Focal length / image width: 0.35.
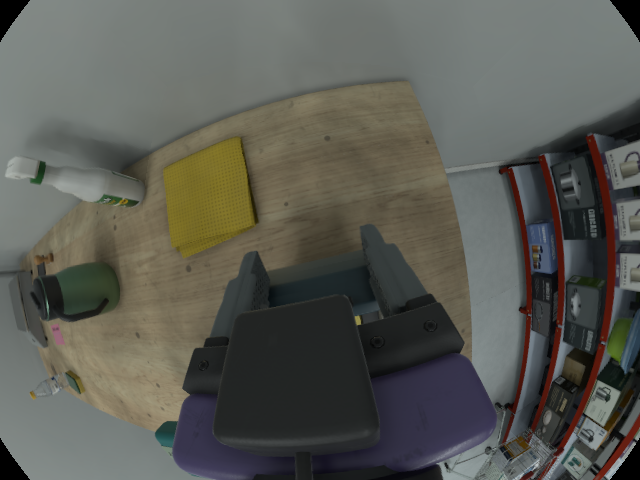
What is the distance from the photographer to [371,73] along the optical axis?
11.57 inches

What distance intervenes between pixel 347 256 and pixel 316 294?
62mm

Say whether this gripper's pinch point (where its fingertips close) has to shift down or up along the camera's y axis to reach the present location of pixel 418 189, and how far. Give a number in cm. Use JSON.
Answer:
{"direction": "up", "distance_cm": 8.6}

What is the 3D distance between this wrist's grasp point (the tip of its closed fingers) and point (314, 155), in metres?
0.210

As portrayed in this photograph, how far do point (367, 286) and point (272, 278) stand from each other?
82 mm

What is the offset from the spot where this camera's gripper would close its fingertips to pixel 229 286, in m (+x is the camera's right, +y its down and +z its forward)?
(-0.046, 0.016, -0.037)

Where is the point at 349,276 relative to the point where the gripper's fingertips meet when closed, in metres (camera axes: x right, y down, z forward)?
(0.026, 0.015, -0.001)

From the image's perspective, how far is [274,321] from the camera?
51mm

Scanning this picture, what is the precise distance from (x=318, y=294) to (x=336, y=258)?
6.0 cm

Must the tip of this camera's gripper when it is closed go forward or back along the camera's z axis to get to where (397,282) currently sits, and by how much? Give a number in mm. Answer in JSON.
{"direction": "back", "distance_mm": 62}

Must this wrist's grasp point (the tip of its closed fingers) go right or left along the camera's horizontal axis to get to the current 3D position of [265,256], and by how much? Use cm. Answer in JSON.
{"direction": "left", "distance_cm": 7.3}

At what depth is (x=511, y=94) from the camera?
1.101 feet

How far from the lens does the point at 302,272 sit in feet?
0.605

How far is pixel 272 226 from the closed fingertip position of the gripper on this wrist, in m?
0.178

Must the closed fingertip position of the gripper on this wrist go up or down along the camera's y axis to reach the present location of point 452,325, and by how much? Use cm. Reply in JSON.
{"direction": "down", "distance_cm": 1.7}

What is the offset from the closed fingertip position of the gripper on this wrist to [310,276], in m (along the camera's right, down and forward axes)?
(-0.002, 0.017, 0.009)

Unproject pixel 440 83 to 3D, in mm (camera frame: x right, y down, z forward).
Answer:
(236, -306, 326)

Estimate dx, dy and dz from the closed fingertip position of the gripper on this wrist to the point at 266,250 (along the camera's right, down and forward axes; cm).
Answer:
(-7.2, 0.5, 16.4)

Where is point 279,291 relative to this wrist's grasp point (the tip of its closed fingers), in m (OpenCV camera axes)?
(-0.024, 0.027, 0.001)

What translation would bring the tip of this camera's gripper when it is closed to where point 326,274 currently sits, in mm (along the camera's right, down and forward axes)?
(10, 15, 5)
